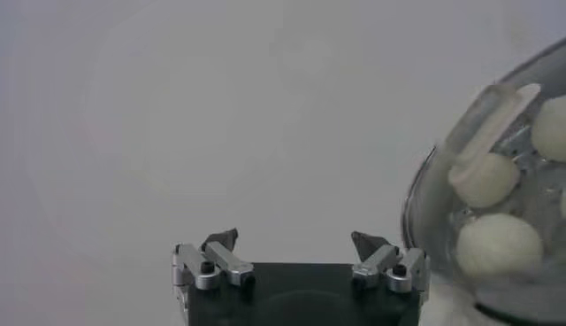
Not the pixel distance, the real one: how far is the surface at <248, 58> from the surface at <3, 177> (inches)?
roughly 20.7 in
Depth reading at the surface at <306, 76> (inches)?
roughly 22.5 in
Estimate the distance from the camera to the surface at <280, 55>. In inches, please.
roughly 22.2 in
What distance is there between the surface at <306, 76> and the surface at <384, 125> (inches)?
roughly 7.2 in
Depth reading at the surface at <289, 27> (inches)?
roughly 22.0 in
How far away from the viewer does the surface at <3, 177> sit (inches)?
roughly 21.8 in
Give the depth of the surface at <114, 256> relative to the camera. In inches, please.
roughly 23.1 in
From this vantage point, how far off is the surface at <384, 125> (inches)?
roughly 23.0 in
